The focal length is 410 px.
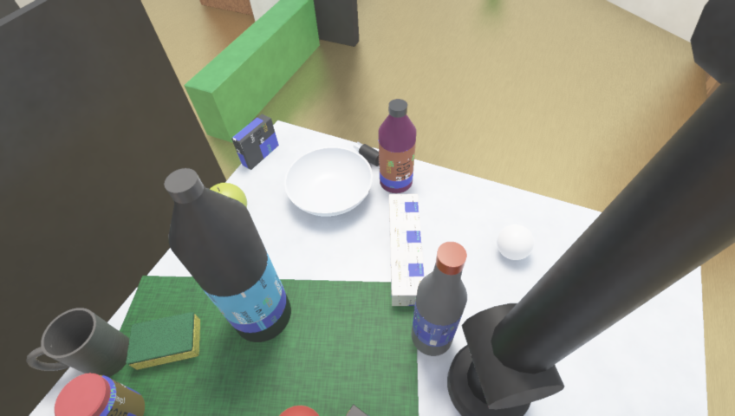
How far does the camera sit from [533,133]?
1.734 m

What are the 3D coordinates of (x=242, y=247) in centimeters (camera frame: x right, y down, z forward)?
(-13.2, 4.1, 42.8)

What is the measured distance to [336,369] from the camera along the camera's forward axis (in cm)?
57.0

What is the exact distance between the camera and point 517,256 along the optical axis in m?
0.637

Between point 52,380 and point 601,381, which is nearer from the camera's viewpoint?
point 601,381

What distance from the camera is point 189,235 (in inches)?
15.72

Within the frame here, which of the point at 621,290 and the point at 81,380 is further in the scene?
the point at 81,380

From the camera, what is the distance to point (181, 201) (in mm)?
378

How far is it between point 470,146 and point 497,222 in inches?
41.36

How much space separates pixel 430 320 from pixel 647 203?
11.64 inches

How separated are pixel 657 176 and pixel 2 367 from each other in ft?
3.511

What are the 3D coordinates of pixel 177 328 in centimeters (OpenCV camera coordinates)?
(-27.3, 17.2, 58.4)

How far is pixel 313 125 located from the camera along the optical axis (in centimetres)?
182.1

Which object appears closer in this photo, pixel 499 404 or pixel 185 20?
pixel 499 404

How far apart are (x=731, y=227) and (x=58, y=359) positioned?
2.182 feet

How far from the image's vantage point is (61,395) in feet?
1.536

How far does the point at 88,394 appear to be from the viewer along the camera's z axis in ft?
1.534
